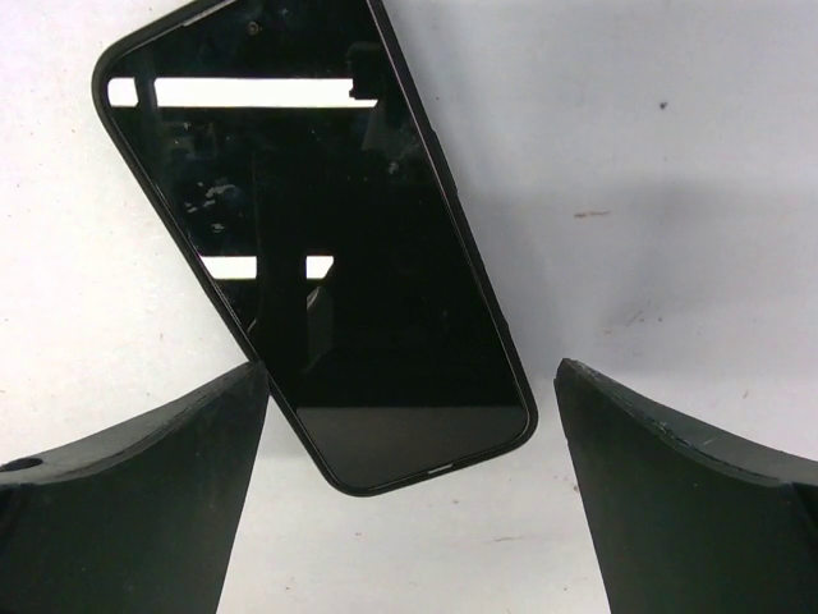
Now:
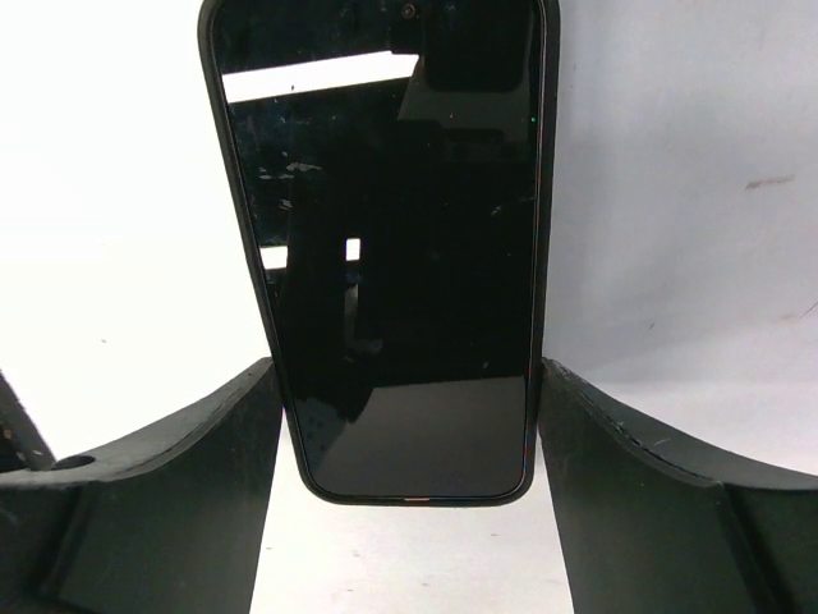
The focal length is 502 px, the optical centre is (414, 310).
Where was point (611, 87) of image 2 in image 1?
[468, 119]
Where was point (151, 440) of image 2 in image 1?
on the gripper
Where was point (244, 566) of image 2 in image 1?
on the gripper
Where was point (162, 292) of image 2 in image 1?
[37, 261]
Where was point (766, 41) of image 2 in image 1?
[585, 101]
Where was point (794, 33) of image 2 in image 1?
[604, 98]
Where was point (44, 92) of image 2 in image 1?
out of view
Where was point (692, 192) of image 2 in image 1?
[532, 216]
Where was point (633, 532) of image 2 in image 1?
on the gripper
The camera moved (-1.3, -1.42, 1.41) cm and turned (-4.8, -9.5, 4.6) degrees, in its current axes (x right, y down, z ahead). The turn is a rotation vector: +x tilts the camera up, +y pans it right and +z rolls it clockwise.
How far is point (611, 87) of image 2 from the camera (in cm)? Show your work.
In image 1: (468, 119)
Lens distortion: small
With the camera's turn undone = (468, 119) rotated by (4.8, 9.5, -4.6) degrees = (540, 55)
Disparity in x = 540 − 611 = -71 px
Pixels from centre = 540 − 414 = 126 px
Depth = (focal length × move right − pixels from centre × move ahead) ÷ disparity = (502 × (-1.3) − 126 × 1.41) ÷ (-71) = (-652.6 − 177.66) ÷ (-71) = -830.26 ÷ (-71) = 11.7 cm
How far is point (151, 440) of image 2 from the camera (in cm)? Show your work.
In image 1: it moves with the camera, so can't triangulate
Depth ≈ 8.6 cm
